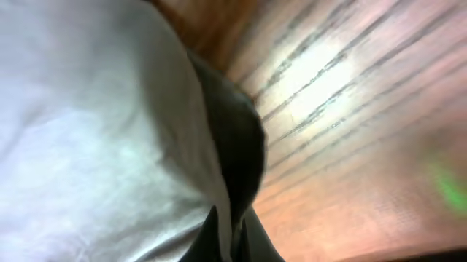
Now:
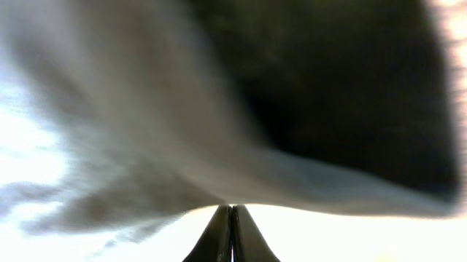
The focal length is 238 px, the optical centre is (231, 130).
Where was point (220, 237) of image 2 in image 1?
on the gripper
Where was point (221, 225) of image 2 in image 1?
on the gripper
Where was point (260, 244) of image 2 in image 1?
on the gripper
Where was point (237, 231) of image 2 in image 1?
on the gripper
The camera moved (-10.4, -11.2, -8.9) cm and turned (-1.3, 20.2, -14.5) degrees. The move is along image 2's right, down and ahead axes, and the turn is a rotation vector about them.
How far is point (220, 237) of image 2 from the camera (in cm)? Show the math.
Same point in image 1: it moves with the camera, so can't triangulate
Depth by eye ≈ 6.5 cm
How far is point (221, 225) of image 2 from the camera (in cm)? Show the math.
Same point in image 1: it moves with the camera, so can't triangulate
Depth by eye ≈ 7.3 cm
